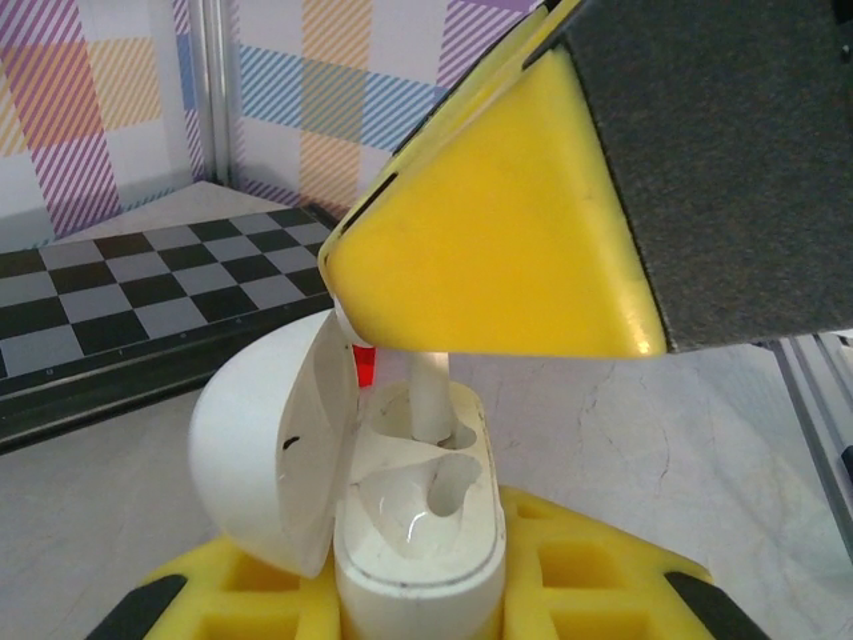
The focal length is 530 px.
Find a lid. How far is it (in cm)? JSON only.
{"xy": [273, 416], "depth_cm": 5.4}
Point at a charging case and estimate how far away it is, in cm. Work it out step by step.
Location: (303, 472)
Opposite edges: (225, 364), (502, 588)
Size in pixels = √((502 - 225)² + (588 - 364)²) = 356 px
Actual size ≈ 4.0 cm
Distance = focal length × actual size / size in pixels = 530 × 4.0 / 356 = 6.0 cm
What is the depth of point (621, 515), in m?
0.338
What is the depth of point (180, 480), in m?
0.313
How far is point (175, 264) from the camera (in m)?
0.433
